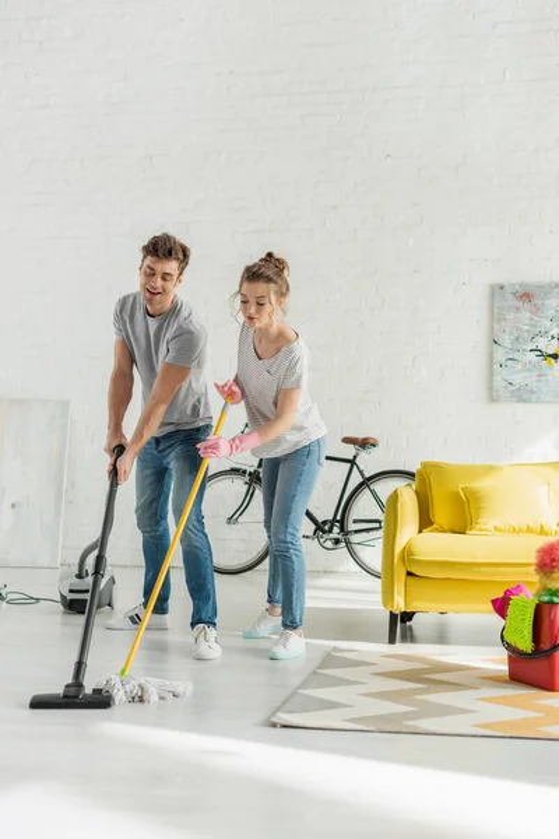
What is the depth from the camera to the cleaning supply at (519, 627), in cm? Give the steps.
Edges: (521, 594), (518, 650)
Physical size parallel to the image plane: about 17.2 cm
Size in the image = sqrt((521 - 518)^2 + (650 - 594)^2) = 56 px
Focal length: about 1030 px
Distance from the camera = focal length * physical size / size in the image = 1030 * 17.2 / 56 = 316.4 cm
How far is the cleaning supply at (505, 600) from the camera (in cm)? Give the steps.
Edges: (494, 612), (525, 586)
Physical size parallel to the image plane: about 13.2 cm
Size in the image = sqrt((525 - 494)^2 + (612 - 586)^2) = 40 px
Distance from the camera = focal length * physical size / size in the image = 1030 * 13.2 / 40 = 339.9 cm
